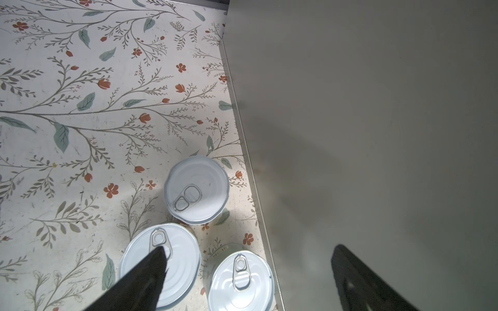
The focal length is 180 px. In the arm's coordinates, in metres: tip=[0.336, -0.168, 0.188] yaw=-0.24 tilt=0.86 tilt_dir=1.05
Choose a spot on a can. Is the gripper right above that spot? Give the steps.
Can: at (168, 235)
Going straight down, the gripper lands at: (210, 236)
Gap right in the picture ≈ -0.051 m
Gap up in the picture ≈ 0.005 m
Picture right, in the arm's axes = (cos(yaw), sin(yaw)) = (cos(-0.24), sin(-0.24)) = (0.971, -0.238)
Picture up, in the arm's axes = (-sin(yaw), cos(yaw)) = (0.238, 0.971)
Move = gap right × picture right + gap up × picture up = -0.051 × (0.971, -0.238) + 0.005 × (0.238, 0.971) = (-0.048, 0.017) m
Goal = tip + move = (0.336, -0.168) + (-0.048, 0.017) = (0.288, -0.151) m
Distance to move = √((-0.048)² + 0.017²) = 0.051 m
Lined up (within 0.02 m)? 0.051 ≥ 0.02, so no
